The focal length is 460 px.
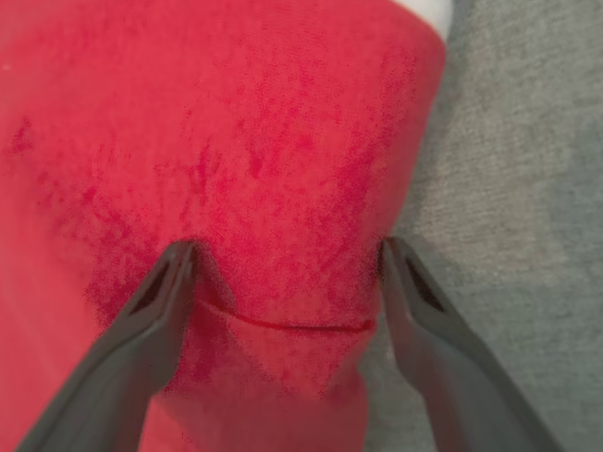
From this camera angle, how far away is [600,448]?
0.335ft

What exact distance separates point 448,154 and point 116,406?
84mm

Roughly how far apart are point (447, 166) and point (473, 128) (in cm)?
1.0

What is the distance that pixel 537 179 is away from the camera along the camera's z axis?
0.328ft

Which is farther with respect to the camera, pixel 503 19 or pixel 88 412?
pixel 503 19

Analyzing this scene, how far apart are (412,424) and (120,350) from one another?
78 millimetres

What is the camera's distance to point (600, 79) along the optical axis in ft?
0.307

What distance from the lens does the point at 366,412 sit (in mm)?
117

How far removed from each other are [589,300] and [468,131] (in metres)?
0.043

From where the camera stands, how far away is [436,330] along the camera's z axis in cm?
8.1

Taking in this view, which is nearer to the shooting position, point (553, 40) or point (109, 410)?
point (109, 410)

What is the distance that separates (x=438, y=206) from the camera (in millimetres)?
108

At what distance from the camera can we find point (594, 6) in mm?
93

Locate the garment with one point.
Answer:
[194, 115]

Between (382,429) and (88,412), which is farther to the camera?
(382,429)

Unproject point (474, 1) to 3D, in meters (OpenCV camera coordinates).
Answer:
(0.038, -0.049, 0.101)

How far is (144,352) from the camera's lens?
0.077 meters

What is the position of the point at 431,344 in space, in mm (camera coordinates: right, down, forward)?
(22, 20, 80)
